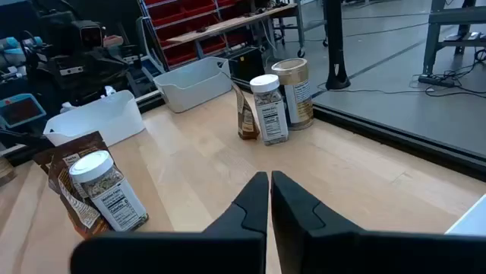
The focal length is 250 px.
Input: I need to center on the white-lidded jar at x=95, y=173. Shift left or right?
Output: Left for the white-lidded jar at x=95, y=173.
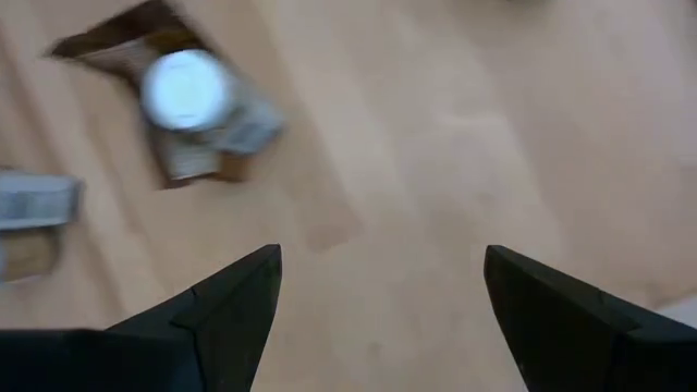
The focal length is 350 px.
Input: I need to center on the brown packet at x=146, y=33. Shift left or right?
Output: Left for the brown packet at x=146, y=33.
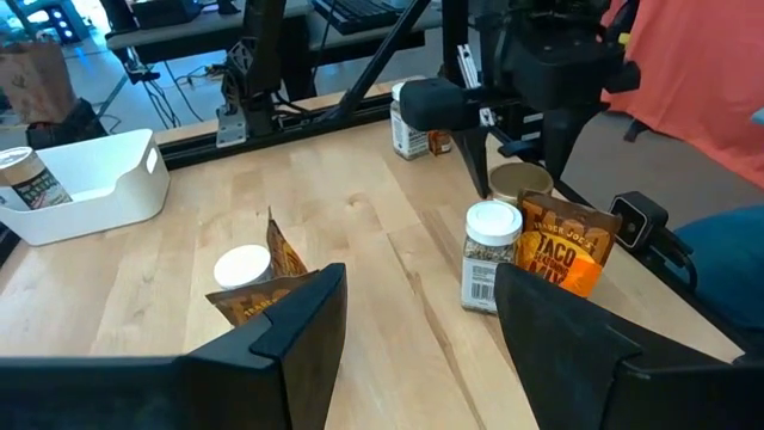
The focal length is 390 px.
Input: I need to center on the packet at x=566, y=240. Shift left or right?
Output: Right for the packet at x=566, y=240.
